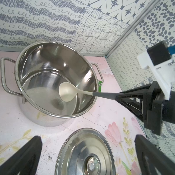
measured fingertip distance to the spoon @ (67, 91) ... 32 cm
the steel pot @ (41, 61) lateral offset from the jaws ... left 19 cm
gripper approach offset of the steel pot @ (41, 61) ... 33 cm
